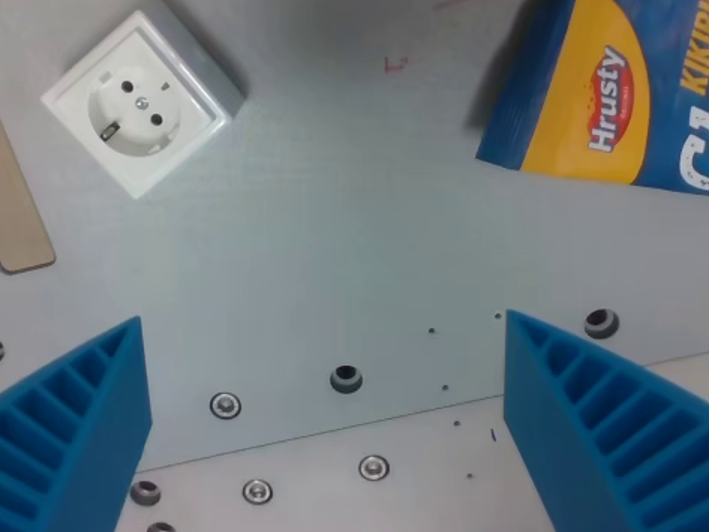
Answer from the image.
- Tell me which of the spot at column 327, row 343 and the spot at column 646, row 123 sits nearer to the lens. Use a full sentence.
- Between the spot at column 327, row 343 and the spot at column 646, row 123, the one more in the foreground is the spot at column 646, row 123.
- Tell me the distance from the viewpoint to the spot at column 363, row 150. (in inches) Use a full sentence.
- The spot at column 363, row 150 sits 22.5 inches from the camera.
- Which is the far one, the spot at column 648, row 138 or the spot at column 568, row 263? Use a full sentence.
- Of the spot at column 648, row 138 and the spot at column 568, row 263, the one with the larger depth is the spot at column 568, row 263.
- The spot at column 261, row 63 is how far from the camera in inches? Use a full sentence.
- Relative to the camera, the spot at column 261, row 63 sits at a depth of 21.5 inches.
- In three-dimensional space, how far apart are the spot at column 363, row 150 and the spot at column 648, row 138 in inches? Use a full sentence.
- The segment joining the spot at column 363, row 150 and the spot at column 648, row 138 has a length of 6.6 inches.
- What's the depth to the spot at column 628, row 152 in inches? Use a full sentence.
- The spot at column 628, row 152 is at a depth of 20.2 inches.
